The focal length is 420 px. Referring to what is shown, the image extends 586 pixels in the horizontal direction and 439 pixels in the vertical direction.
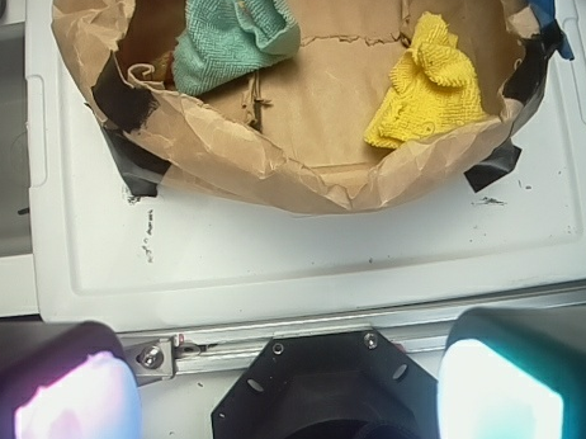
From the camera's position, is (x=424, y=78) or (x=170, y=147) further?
(x=424, y=78)

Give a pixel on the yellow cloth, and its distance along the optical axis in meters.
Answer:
(428, 85), 0.247 meters

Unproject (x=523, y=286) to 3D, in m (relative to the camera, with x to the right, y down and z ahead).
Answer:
(0.158, 0.046, 0.289)

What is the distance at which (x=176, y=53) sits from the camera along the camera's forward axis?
0.264 meters

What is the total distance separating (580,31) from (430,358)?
266 millimetres

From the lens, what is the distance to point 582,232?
0.291 meters

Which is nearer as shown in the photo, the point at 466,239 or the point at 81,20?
the point at 81,20

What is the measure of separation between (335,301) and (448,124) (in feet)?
0.441

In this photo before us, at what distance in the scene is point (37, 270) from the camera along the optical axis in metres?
0.287

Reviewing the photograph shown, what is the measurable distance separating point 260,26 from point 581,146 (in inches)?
9.49

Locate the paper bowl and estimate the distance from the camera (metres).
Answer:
[222, 150], 0.176 metres

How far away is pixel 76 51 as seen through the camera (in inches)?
7.14

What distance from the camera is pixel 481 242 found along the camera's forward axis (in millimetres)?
291

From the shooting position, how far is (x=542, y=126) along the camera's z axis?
11.63 inches

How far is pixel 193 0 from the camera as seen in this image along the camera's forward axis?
0.766 feet

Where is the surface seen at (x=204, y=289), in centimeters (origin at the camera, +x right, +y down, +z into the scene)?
(-6.0, 4.9, 28.8)

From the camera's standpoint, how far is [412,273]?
0.289 metres

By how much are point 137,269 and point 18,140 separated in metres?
0.169

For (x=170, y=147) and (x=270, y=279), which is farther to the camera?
(x=270, y=279)
